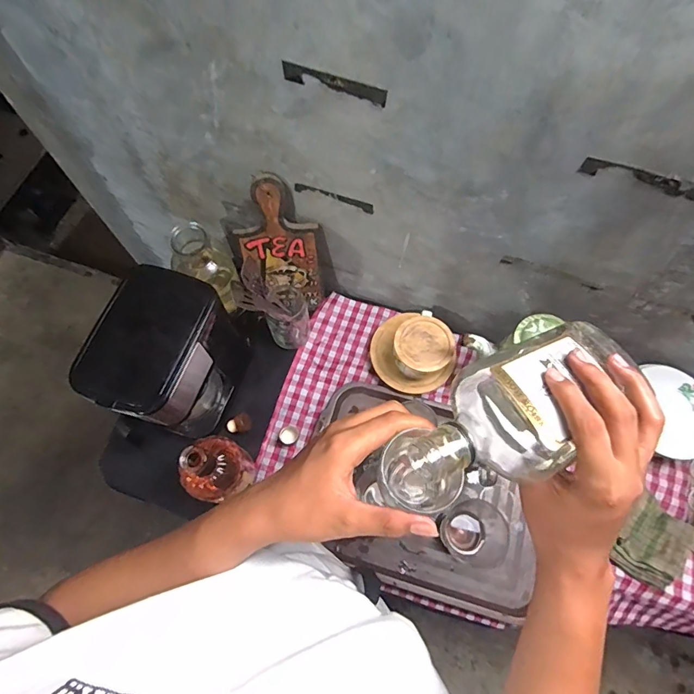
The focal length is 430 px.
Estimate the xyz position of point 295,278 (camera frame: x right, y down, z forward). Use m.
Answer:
(-0.096, -0.128, 0.795)

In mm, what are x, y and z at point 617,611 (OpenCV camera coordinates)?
(453, 443, 719)

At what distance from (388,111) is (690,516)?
77.1 cm

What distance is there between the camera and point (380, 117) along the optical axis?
19.70 inches

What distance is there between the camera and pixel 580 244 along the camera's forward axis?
56.5cm

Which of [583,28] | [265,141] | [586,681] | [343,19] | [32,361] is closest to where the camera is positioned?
[586,681]

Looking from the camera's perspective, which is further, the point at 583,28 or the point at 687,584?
the point at 687,584

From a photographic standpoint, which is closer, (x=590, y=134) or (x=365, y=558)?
(x=590, y=134)

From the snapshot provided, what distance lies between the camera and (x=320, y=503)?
11.47 inches

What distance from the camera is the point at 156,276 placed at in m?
0.581

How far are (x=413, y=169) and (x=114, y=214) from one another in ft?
2.388

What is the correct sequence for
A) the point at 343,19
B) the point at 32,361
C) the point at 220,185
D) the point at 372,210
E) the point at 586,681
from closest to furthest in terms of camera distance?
the point at 586,681, the point at 343,19, the point at 372,210, the point at 220,185, the point at 32,361

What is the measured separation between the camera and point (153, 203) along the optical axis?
841 mm

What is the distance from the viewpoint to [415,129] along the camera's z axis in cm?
49.8

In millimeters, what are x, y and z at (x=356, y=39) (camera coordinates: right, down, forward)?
(9, -305, 426)

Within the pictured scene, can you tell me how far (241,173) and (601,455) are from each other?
0.627m

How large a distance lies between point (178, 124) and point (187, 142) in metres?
0.028

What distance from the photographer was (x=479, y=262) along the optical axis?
0.679 metres

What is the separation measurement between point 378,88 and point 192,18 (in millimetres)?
221

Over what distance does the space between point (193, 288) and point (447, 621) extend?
46.81 inches

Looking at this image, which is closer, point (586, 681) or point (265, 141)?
point (586, 681)

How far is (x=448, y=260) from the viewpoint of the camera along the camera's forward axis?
2.301 ft

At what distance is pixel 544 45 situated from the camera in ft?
1.229
